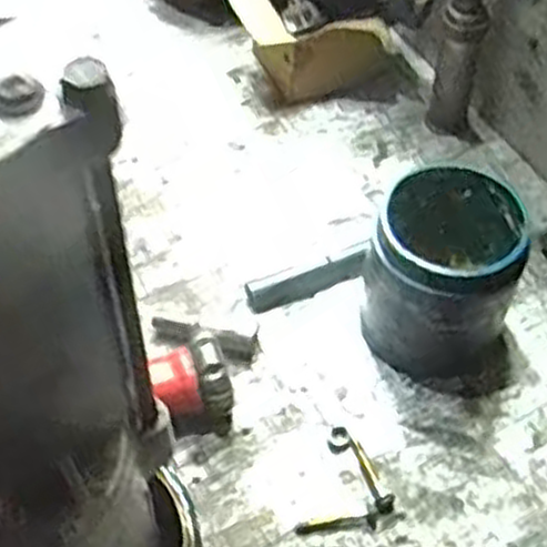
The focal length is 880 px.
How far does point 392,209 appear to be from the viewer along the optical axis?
0.54 metres

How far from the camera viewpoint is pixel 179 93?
2.368 ft

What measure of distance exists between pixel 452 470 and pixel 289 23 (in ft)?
1.15

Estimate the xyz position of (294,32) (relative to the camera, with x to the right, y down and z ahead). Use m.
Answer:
(0.016, -0.178, 0.671)

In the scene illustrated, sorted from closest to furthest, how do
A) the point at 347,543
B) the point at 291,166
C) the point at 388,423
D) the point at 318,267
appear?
the point at 347,543 → the point at 388,423 → the point at 318,267 → the point at 291,166

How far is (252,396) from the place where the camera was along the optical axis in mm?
545

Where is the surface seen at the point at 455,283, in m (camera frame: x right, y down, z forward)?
(0.100, 0.006, 0.484)

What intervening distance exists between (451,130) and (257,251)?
0.19m

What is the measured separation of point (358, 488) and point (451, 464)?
0.191ft

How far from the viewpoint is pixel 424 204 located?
0.54 m

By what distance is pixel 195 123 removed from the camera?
0.70 meters

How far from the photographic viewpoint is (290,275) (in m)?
0.60

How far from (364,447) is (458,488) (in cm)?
6.0

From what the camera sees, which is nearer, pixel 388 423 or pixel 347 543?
pixel 347 543

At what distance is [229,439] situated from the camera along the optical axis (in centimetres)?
52.9

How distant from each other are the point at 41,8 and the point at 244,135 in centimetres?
23.5

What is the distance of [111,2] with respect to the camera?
0.79m

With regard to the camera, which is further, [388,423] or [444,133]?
[444,133]

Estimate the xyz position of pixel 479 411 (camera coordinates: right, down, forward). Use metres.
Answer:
(0.128, 0.086, 0.541)

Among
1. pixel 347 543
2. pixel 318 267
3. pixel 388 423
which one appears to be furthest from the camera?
pixel 318 267

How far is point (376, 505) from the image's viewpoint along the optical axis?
19.67 inches

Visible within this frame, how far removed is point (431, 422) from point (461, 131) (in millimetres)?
261

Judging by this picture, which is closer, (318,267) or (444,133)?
(318,267)
